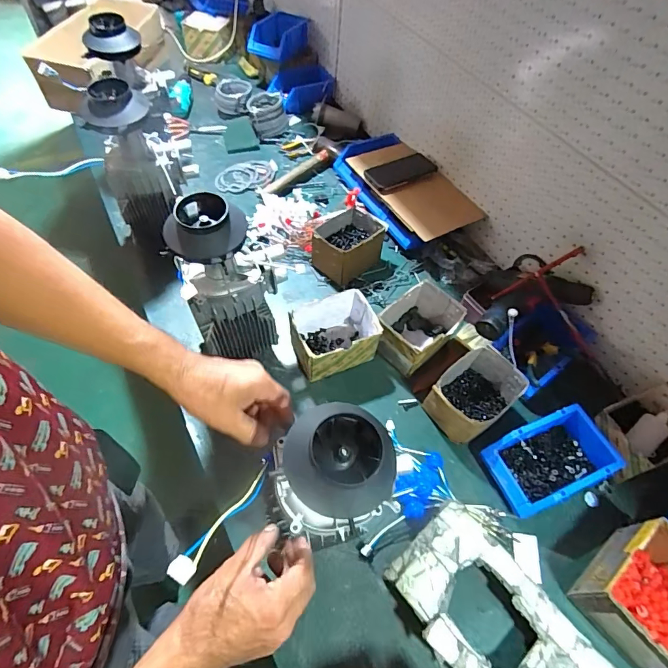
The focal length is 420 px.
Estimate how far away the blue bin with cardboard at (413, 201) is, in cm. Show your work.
Opposite edges: (354, 141), (447, 234)
True size: about 31.8 cm
Apparent size = sqrt((447 - 354)^2 + (234 - 141)^2) = 132 px
Depth = focal length * true size / apparent size = 420 * 31.8 / 132 = 101.2 cm
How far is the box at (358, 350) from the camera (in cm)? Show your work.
Opposite edges: (293, 349), (378, 318)
True size: about 17.0 cm
Apparent size = sqrt((378 - 293)^2 + (349 - 318)^2) = 90 px
Depth = focal length * true size / apparent size = 420 * 17.0 / 90 = 79.3 cm
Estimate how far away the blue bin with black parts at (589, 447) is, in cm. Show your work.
Opposite edges: (496, 485), (602, 434)
True size: about 19.1 cm
Apparent size = sqrt((602 - 496)^2 + (485 - 434)^2) = 118 px
Depth = focal length * true size / apparent size = 420 * 19.1 / 118 = 68.0 cm
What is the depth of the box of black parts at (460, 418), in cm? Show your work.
Opposite edges: (439, 429), (508, 360)
True size: about 17.1 cm
Apparent size = sqrt((508 - 439)^2 + (429 - 360)^2) = 98 px
Depth = focal length * true size / apparent size = 420 * 17.1 / 98 = 73.3 cm
